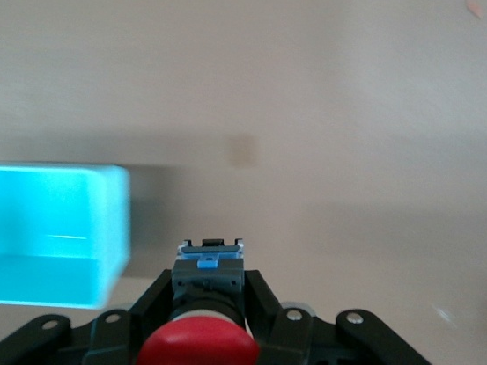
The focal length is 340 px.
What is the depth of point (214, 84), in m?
0.301
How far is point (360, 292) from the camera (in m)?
0.319
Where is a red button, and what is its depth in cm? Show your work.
Position in the image: (201, 343)
Edge pixels: (146, 339), (254, 339)
Span in the image = 254 - 146 = 108 px
Physical span ≈ 3.2 cm
Depth = focal length · physical span / span in the image = 340 · 3.2 / 108 = 10.1 cm
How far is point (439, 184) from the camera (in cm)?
30.2
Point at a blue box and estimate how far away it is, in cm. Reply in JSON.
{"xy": [33, 233], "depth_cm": 32.8}
